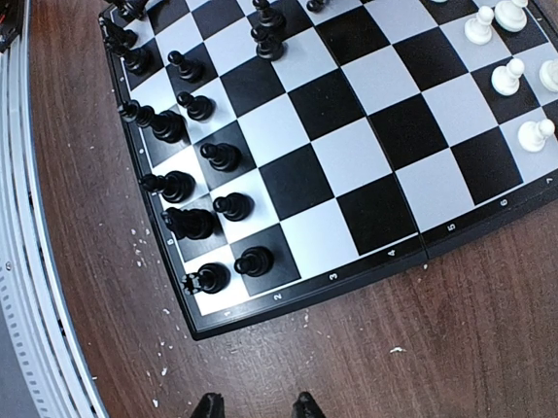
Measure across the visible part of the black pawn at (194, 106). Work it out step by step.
Physical size ≈ 2.0 cm
Edges: (179, 103), (213, 111)
Apparent size = √((213 - 179)² + (111 - 103)²) = 35 px
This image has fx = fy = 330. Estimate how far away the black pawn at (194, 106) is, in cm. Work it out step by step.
Depth = focal length · physical size / apparent size = 330 · 2.0 / 35 = 18.9 cm
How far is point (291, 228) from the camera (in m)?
0.170
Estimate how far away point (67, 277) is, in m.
0.258
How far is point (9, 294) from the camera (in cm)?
29.5
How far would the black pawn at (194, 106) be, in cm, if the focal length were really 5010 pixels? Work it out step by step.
Depth = focal length · physical size / apparent size = 5010 · 2.0 / 35 = 286.3 cm
